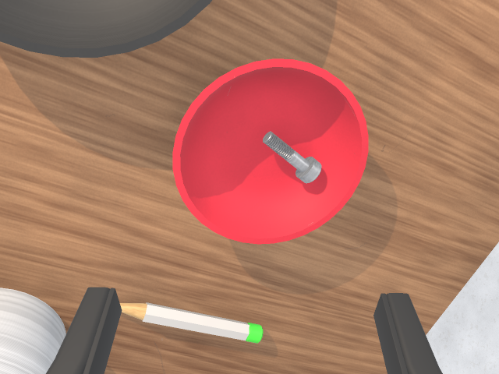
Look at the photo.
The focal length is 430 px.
Is the pencil located at [193, 321] less than 20 centimetres from the gripper's fingertips?
yes
How far off are the gripper fingertips from the bowl located at [251, 171]? Measure in cm.
7.4 centimetres
distance from fingertips to the bolt located at [302, 165]? Measure in cm.
7.3 centimetres
teleop check: sideways distance from claw to pixel [195, 193]? Measure in cm.
2.4 centimetres to the left
what sideways move puts the gripper in line with pixel [362, 338]? Measure in cm.
7.0 centimetres to the right
